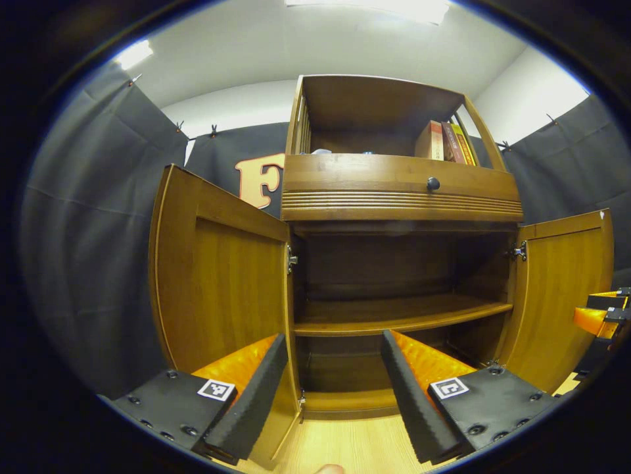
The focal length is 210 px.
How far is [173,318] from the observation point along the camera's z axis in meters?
0.116

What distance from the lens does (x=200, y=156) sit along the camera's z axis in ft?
3.394

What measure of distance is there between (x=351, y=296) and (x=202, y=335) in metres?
0.651

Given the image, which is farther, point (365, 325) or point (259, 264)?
point (365, 325)

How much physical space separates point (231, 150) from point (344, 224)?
1.019m

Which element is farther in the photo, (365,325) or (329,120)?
(329,120)

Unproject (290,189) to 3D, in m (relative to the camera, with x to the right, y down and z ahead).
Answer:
(-0.048, -0.100, 0.378)

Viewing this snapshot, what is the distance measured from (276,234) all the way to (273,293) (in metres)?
0.107

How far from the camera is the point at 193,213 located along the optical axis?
0.492 ft

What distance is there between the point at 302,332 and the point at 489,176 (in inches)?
22.78

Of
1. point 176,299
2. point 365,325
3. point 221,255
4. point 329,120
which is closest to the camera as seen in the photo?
point 176,299

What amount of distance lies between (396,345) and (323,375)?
2.156ft

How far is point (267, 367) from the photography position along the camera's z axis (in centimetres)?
9.0

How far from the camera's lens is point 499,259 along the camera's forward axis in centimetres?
41.0

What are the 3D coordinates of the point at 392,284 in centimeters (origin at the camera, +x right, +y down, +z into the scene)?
(28.9, 20.6, 74.2)

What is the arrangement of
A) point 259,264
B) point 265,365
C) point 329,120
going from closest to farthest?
1. point 265,365
2. point 259,264
3. point 329,120

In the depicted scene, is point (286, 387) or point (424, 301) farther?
point (424, 301)

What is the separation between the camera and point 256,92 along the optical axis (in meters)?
1.306

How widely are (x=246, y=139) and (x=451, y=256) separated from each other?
1.250m

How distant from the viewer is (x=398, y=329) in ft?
1.175

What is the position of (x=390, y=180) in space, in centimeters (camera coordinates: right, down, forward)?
(14.2, -12.3, 36.9)

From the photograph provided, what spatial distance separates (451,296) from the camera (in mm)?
584

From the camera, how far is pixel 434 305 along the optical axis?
0.505 m
